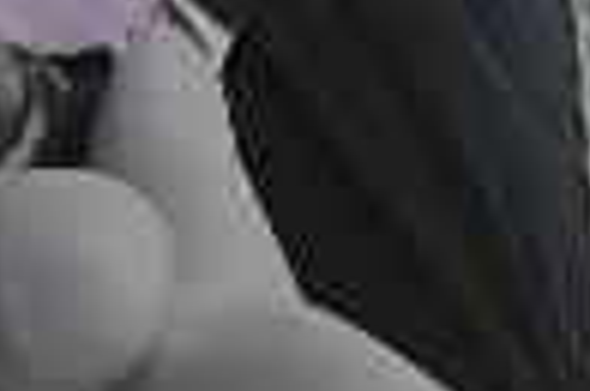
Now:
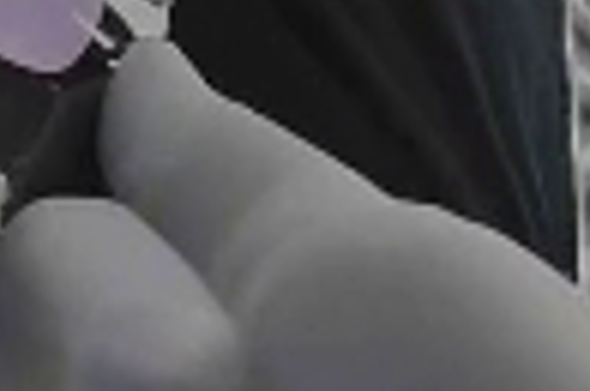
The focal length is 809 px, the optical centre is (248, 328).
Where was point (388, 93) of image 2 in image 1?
[421, 242]
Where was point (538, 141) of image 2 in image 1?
[568, 291]
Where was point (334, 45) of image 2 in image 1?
[369, 194]
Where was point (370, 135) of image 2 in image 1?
[404, 283]
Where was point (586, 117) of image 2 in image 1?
out of view
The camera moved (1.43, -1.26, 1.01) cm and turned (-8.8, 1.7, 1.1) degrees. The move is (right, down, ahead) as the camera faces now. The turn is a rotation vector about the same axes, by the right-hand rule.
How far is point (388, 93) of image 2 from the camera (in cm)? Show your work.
Same point in image 1: (421, 242)
Lens distortion: too large to triangulate
Depth ≈ 118.5 cm
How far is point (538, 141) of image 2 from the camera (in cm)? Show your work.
Same point in image 1: (568, 291)
Lens distortion: too large to triangulate
Depth ≈ 163.0 cm
